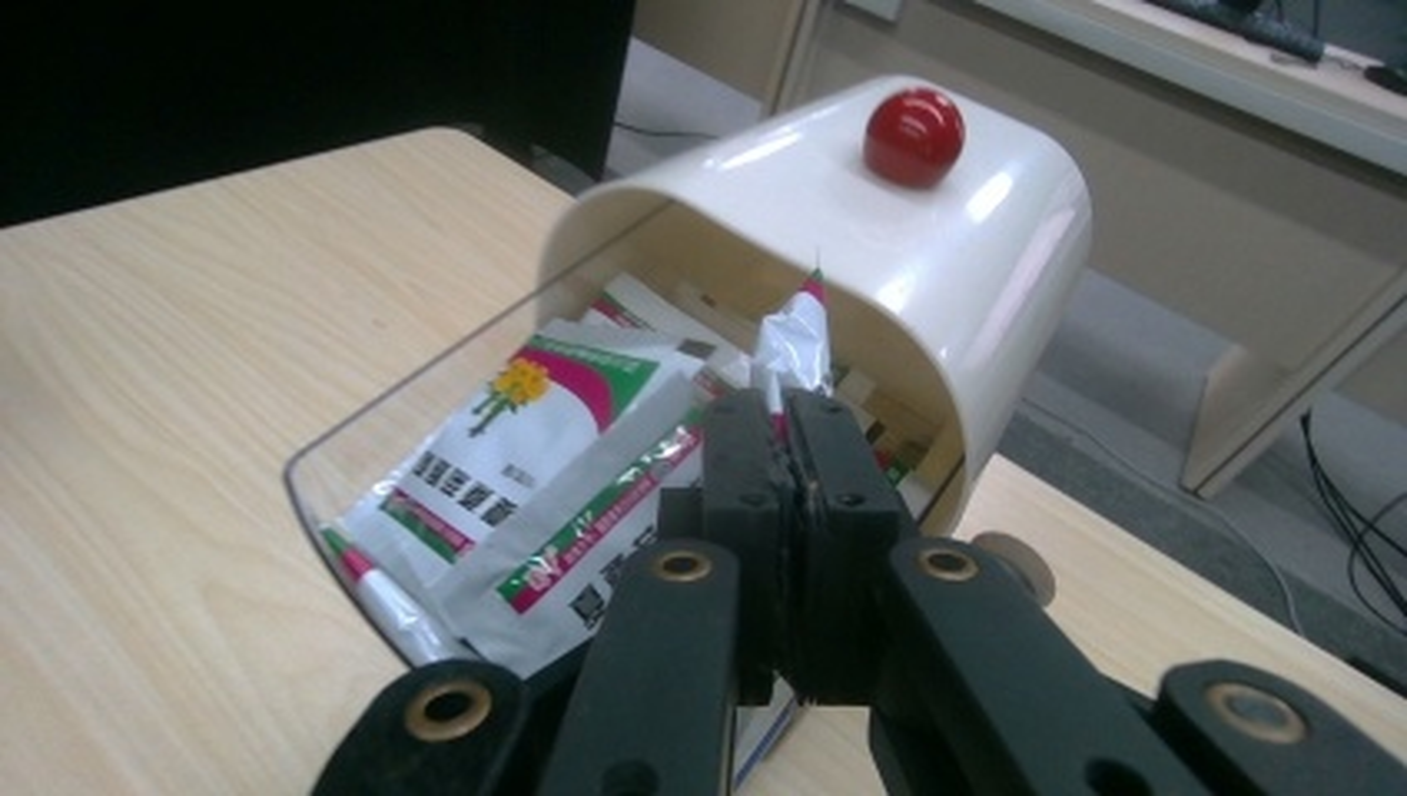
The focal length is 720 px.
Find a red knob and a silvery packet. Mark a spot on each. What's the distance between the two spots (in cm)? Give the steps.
Red knob: pixel (914, 134), depth ≈ 18.4 cm
Silvery packet: pixel (794, 339), depth ≈ 13.6 cm
Gap across the image ≈ 6.8 cm
Depth gap = 18.4 - 13.6 = 4.8 cm
Distance = sqrt(gap across the image^2 + depth gap^2) = sqrt(6.8^2 + 4.8^2) = 8.3 cm
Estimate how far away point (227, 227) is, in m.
0.44
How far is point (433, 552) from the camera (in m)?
0.16
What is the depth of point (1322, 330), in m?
1.25
